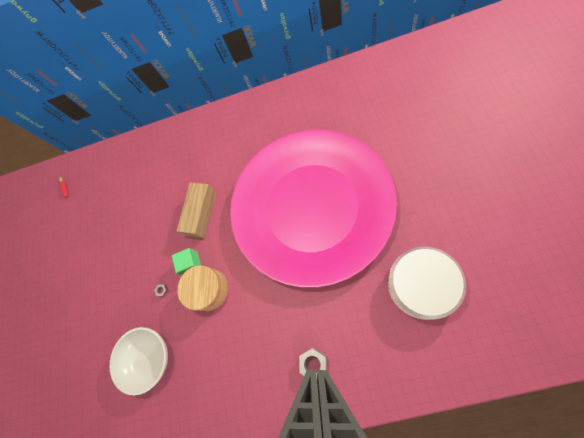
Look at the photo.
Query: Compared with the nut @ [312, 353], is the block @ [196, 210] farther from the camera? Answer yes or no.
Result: Yes
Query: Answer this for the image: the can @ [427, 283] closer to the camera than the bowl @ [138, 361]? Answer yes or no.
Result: Yes
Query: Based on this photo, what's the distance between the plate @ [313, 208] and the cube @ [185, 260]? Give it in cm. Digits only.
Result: 19.7
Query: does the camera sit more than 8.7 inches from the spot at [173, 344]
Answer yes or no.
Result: Yes
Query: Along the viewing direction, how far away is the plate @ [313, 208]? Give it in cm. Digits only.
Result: 45.9
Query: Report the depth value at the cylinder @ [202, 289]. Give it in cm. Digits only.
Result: 42.0
